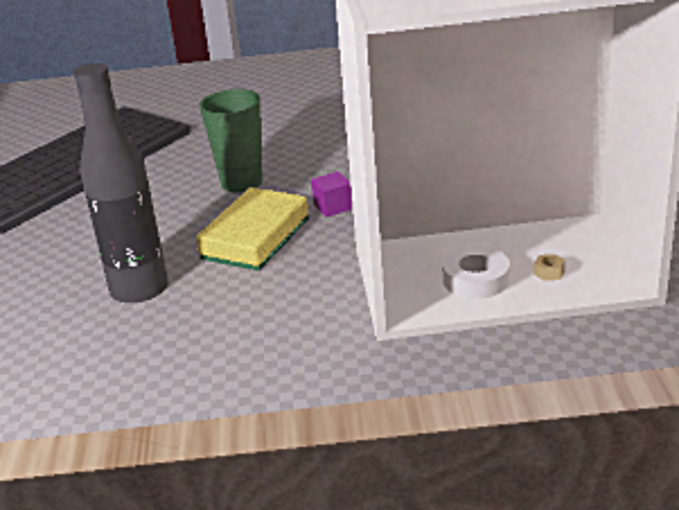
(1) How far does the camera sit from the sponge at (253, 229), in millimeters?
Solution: 1031 mm
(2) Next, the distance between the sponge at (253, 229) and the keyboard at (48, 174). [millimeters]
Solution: 325 mm
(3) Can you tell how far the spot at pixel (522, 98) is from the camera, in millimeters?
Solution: 964 mm
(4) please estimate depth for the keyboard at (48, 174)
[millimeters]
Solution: 1208 mm
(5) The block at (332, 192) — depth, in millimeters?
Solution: 1084 mm
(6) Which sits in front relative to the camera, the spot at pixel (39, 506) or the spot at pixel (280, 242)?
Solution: The spot at pixel (39, 506)
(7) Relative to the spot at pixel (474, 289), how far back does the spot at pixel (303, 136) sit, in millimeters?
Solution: 356 mm
